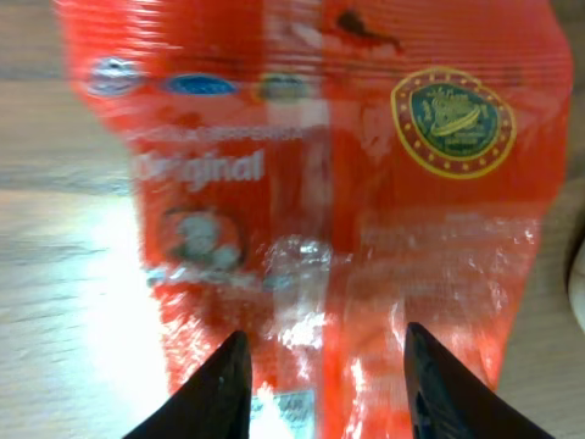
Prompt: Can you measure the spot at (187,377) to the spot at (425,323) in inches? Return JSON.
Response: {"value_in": 3.0}

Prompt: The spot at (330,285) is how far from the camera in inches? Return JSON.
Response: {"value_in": 4.4}

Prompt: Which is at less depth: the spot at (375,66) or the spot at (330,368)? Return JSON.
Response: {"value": "spot at (375,66)"}

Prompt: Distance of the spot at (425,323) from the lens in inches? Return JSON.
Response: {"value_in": 4.8}

